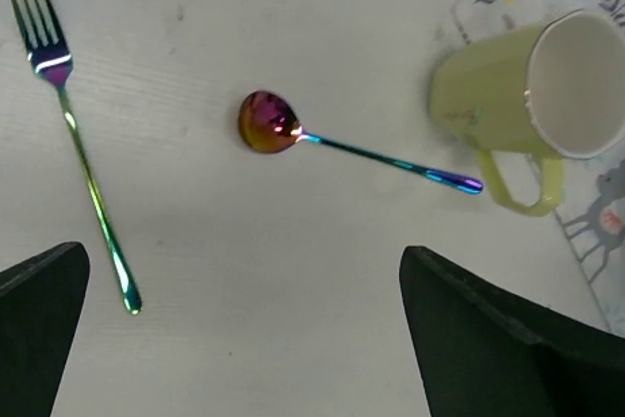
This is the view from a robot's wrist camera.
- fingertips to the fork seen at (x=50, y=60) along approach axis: 176 mm.
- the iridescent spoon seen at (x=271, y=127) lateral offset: Right: 9 mm.
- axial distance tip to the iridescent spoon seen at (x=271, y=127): 163 mm.
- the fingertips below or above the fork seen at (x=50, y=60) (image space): Below.
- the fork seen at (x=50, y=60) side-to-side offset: Left: 121 mm.
